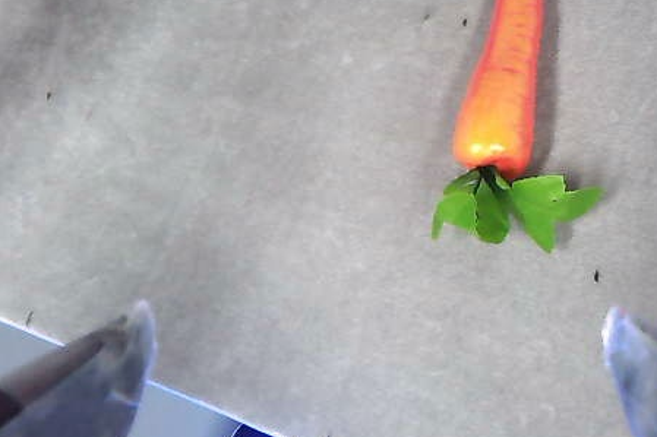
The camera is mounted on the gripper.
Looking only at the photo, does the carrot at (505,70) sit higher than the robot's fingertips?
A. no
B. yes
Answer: B.
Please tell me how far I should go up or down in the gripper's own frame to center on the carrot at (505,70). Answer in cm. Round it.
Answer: 1 cm up.
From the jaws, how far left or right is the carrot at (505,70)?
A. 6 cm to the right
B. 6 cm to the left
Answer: A.
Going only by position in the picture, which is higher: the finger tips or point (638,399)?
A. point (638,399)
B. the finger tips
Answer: B.
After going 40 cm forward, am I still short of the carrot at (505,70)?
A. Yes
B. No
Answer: B.
